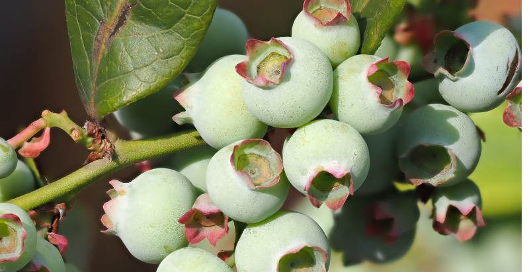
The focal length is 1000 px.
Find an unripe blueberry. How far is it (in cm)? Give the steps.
Pixel: (475, 65)
Edge pixels: (438, 78), (519, 49)
Size in pixels = √((519 - 438)² + (78 - 49)²) = 86 px
True size ≈ 1.1 cm
Distance = focal length · true size / size in pixels = 1000 · 1.1 / 86 = 12.8 cm
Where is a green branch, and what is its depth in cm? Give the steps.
Pixel: (107, 168)
Edge pixels: (9, 202), (196, 131)
Size in pixels = √((196 - 9)² + (202 - 131)²) = 200 px
True size ≈ 2.6 cm
Distance = focal length · true size / size in pixels = 1000 · 2.6 / 200 = 13.0 cm
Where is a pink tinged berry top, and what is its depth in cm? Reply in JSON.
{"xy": [265, 62], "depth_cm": 12.1}
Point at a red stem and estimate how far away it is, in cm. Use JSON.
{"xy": [27, 133], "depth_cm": 13.2}
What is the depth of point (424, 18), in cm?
15.6
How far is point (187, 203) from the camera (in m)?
0.129
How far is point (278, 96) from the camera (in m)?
0.118
